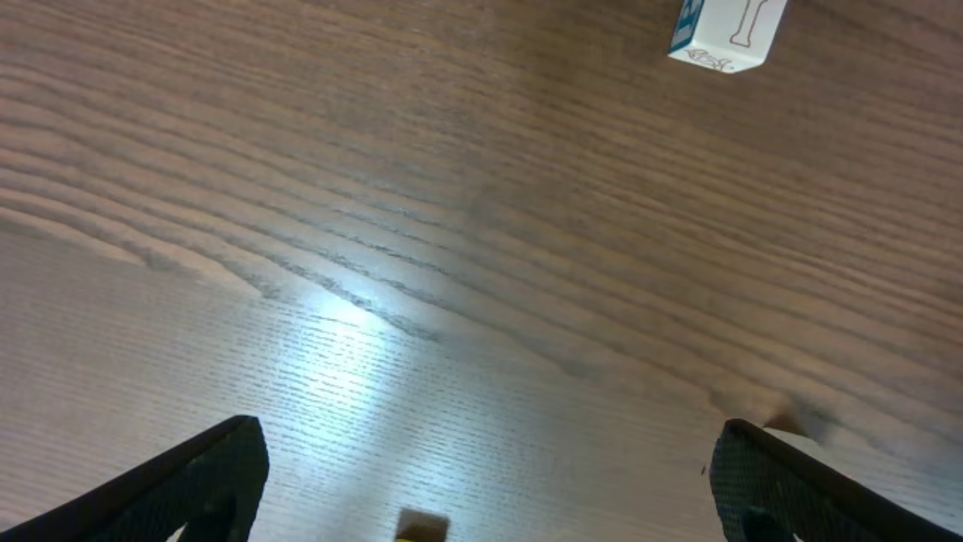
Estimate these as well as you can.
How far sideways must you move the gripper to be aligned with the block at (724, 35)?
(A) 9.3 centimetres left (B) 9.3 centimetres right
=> B
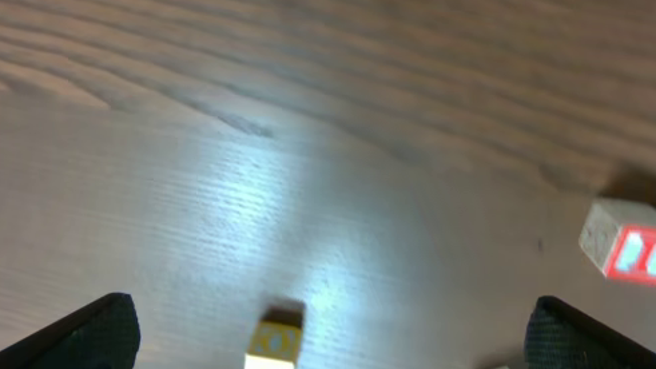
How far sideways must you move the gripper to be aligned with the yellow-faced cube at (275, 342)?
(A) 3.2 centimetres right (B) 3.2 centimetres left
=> B
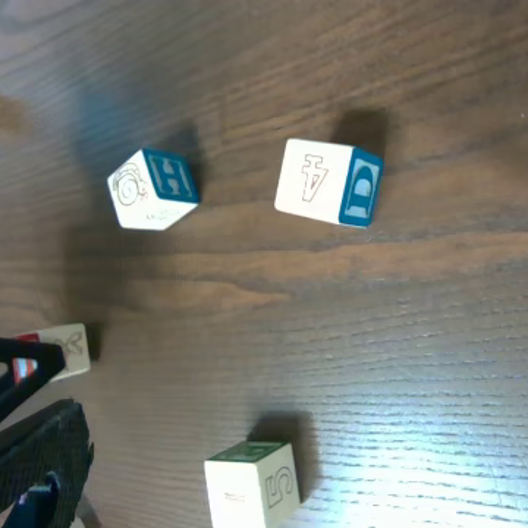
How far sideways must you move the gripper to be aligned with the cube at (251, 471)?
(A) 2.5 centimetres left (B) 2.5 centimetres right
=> A
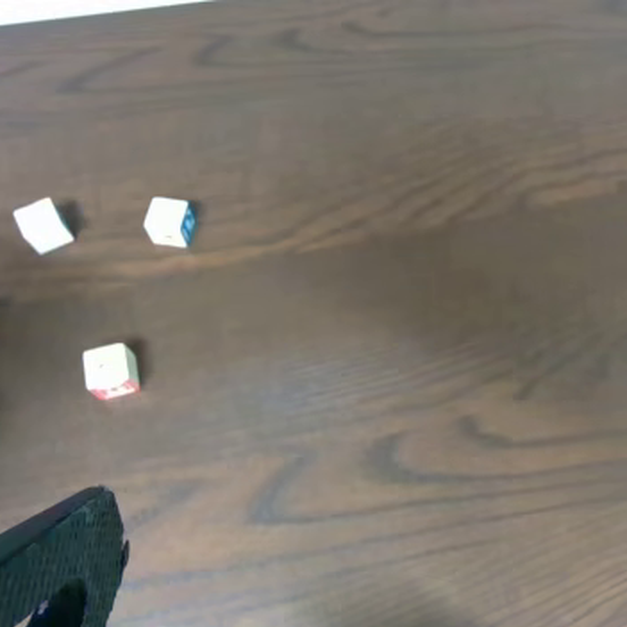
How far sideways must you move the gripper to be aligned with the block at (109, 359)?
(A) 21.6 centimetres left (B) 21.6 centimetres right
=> A
